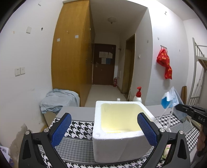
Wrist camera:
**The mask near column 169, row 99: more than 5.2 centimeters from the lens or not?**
Yes.

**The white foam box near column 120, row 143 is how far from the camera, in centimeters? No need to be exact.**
Maybe 14 centimeters.

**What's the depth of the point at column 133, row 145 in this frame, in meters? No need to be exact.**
That's 0.15 meters.

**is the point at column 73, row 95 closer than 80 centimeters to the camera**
No.

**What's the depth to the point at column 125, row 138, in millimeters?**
About 135 millimeters.

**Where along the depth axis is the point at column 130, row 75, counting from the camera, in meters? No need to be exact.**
Somewhere near 2.40 meters.

